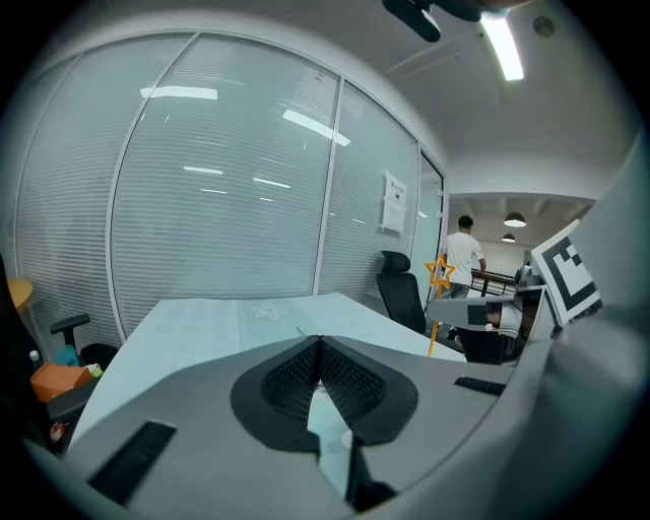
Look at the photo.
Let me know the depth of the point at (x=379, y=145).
103.0 cm
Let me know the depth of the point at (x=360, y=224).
104.0 cm
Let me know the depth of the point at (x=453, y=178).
181.8 cm
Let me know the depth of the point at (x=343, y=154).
88.0 cm
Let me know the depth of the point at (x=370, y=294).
121.7 cm
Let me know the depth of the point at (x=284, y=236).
78.2 cm
